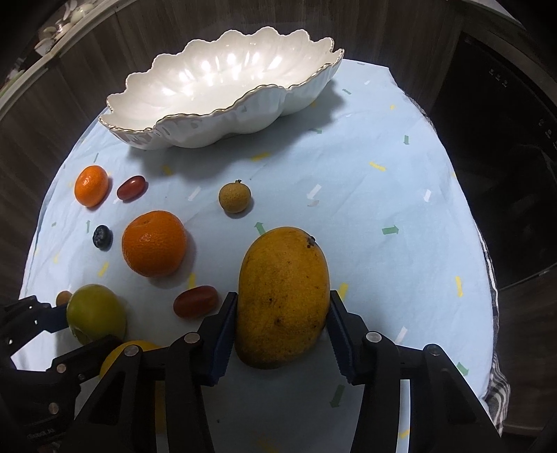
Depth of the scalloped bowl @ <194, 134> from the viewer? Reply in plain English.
Roughly 13.6 centimetres.
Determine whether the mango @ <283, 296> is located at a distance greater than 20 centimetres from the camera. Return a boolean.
false
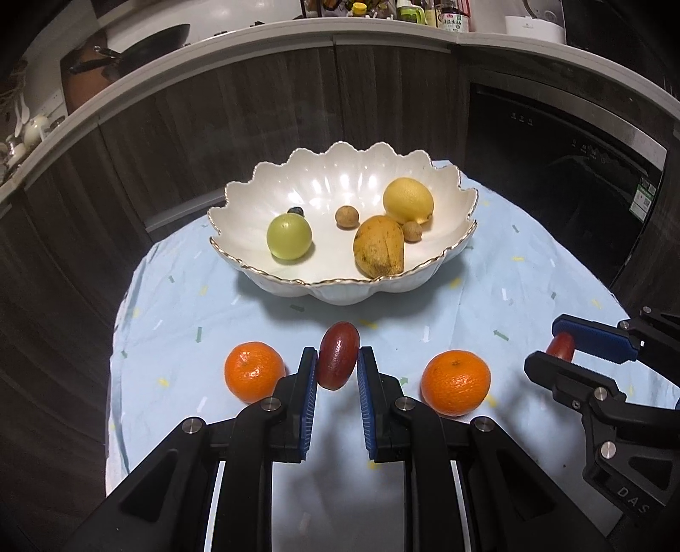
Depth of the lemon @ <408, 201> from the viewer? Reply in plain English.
Roughly 26.1 centimetres.
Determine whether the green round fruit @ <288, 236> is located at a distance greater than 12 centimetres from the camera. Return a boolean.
true
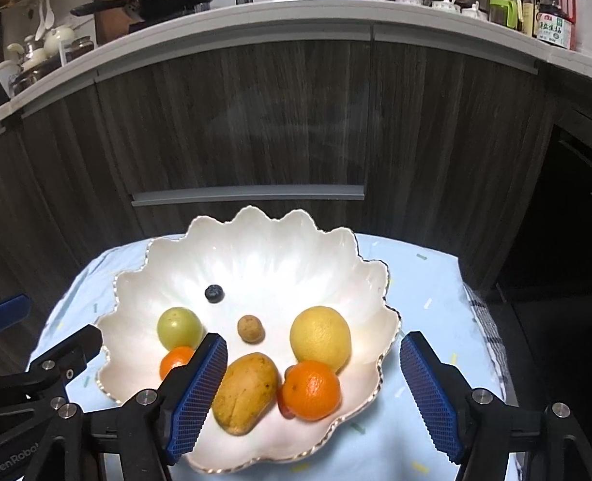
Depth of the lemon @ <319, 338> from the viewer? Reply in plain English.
Roughly 23.3 centimetres.
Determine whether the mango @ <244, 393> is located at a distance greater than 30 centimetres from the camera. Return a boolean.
false
